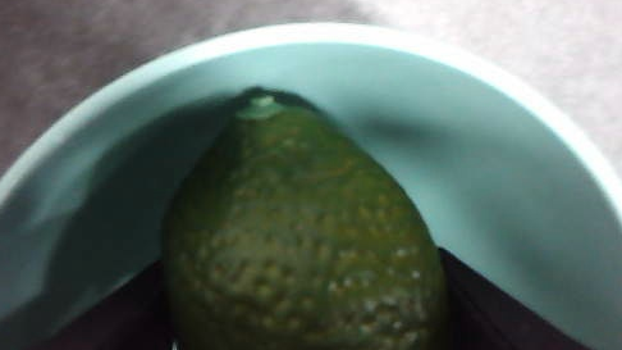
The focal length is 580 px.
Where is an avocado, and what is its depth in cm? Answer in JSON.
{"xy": [303, 273], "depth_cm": 8.4}
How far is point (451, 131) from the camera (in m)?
0.116
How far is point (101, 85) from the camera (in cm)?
14.2
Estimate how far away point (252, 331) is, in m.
0.083
